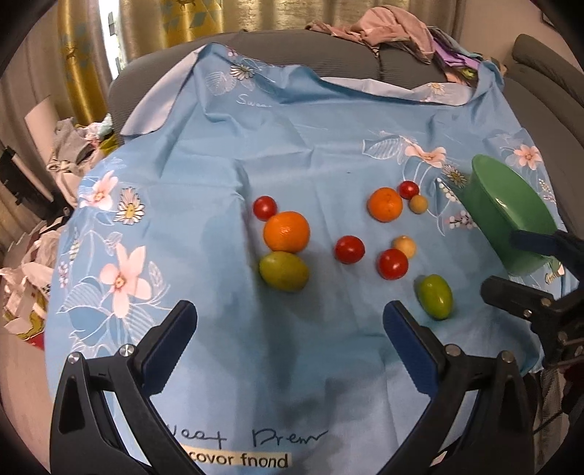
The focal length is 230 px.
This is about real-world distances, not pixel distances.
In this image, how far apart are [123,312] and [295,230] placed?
0.663 ft

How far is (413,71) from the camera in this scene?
46.3 centimetres

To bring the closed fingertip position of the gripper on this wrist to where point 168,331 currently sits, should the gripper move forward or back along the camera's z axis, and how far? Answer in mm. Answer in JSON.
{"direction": "back", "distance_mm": 53}

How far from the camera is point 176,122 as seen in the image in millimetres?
374

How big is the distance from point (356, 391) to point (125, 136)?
663 mm

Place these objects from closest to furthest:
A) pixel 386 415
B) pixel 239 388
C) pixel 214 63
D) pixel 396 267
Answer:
pixel 386 415 < pixel 239 388 < pixel 396 267 < pixel 214 63

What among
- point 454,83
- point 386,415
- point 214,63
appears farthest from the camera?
point 454,83

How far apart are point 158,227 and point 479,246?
0.394 metres

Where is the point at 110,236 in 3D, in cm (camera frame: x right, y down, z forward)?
(-23.8, -0.3, 22.1)

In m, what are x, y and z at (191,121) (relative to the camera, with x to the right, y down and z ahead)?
(-0.213, -0.248, 0.390)

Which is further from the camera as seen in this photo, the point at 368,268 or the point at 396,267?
the point at 368,268

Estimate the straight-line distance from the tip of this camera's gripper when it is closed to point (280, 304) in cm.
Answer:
6.9

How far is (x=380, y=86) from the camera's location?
474 millimetres

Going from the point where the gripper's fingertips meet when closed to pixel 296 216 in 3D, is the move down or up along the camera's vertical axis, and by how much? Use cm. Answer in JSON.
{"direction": "up", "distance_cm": 5.6}

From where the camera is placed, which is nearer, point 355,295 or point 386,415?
point 386,415

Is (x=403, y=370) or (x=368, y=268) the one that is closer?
(x=403, y=370)

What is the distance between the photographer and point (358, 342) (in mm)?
173

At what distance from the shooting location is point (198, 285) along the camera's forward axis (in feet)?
0.666

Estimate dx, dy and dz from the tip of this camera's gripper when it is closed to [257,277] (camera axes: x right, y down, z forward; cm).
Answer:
(-3.0, -0.2, 5.5)

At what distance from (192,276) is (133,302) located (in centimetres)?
7.5

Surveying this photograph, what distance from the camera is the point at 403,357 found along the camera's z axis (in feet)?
0.266

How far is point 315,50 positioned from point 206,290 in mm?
595

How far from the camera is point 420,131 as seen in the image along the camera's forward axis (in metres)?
0.409

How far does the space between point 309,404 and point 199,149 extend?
0.381 metres

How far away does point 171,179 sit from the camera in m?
0.280

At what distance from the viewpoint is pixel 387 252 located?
0.675 ft

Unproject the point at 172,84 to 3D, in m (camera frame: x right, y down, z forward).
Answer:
(-0.278, -0.356, 0.369)
